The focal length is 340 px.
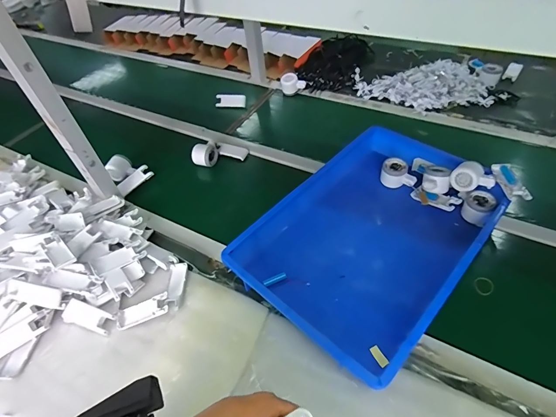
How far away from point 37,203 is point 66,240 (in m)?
0.19

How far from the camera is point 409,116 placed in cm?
101.8

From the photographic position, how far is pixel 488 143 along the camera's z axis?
929mm

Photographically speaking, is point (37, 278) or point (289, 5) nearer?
point (289, 5)

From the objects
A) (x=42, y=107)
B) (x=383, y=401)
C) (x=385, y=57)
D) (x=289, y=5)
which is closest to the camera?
(x=289, y=5)

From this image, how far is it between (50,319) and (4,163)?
60.5 centimetres

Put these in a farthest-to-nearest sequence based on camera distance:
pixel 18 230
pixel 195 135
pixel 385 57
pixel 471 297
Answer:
pixel 385 57 > pixel 195 135 > pixel 471 297 > pixel 18 230

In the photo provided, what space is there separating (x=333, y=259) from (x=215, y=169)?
0.45m

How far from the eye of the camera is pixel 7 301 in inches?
25.90

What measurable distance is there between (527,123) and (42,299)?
1.28m

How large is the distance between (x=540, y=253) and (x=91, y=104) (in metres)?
1.44

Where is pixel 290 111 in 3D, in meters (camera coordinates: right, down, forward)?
(0.042, -0.336, 1.186)

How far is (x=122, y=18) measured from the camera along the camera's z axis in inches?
61.00

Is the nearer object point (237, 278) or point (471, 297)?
point (237, 278)

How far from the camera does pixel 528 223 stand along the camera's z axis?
748 millimetres

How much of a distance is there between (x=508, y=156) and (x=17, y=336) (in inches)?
46.53

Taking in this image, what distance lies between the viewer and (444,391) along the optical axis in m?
0.51

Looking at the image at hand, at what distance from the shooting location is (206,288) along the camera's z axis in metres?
0.68

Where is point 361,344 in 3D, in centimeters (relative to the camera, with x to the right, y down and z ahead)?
(14.4, 23.5, 58.9)

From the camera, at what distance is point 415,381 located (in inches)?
20.79

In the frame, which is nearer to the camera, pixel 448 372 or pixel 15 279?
pixel 448 372

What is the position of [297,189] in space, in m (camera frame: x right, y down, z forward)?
(0.043, -0.043, 0.756)

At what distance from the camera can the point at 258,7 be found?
13.35 inches
